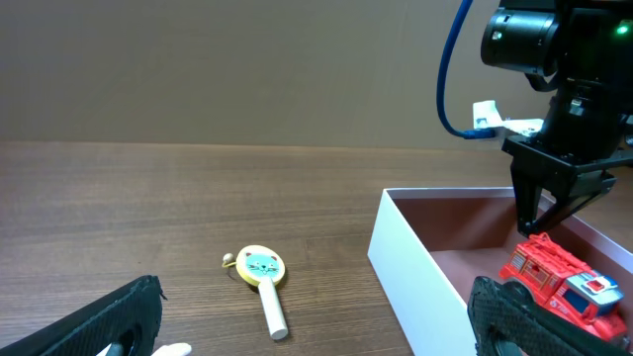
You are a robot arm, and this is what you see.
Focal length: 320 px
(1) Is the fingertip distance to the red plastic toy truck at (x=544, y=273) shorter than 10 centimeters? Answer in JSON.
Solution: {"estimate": false}
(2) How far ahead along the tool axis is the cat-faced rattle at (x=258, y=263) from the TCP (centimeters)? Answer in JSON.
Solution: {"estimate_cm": 17.5}
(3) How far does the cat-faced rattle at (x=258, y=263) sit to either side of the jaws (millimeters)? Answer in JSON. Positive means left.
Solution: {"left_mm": 58}
